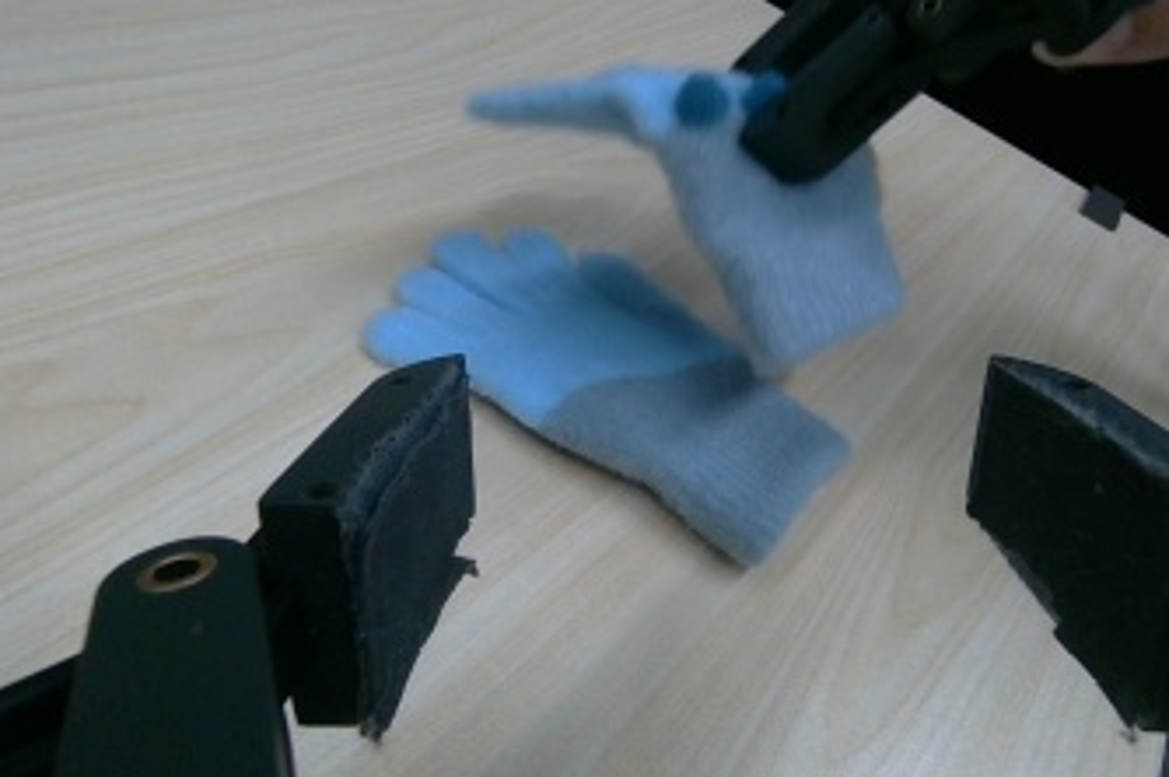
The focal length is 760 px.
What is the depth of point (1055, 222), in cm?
40.1
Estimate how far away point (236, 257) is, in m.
0.213
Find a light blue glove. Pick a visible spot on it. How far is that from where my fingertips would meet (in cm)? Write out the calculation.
Where the fingertips would meet: at (727, 400), depth ~ 11.2 cm
Light blue glove: at (593, 358), depth ~ 21.2 cm
Forward = object depth - fingertip depth = 21.2 - 11.2 = 10.0 cm
Right of the fingertips ~ -2.8 cm
Down from the fingertips ~ -0.6 cm
Total distance = sqrt(forward**2 + right**2 + down**2) = sqrt(10.0**2 + (-2.8)**2 + (-0.6)**2) = 10.4 cm
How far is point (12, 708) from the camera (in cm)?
5.7
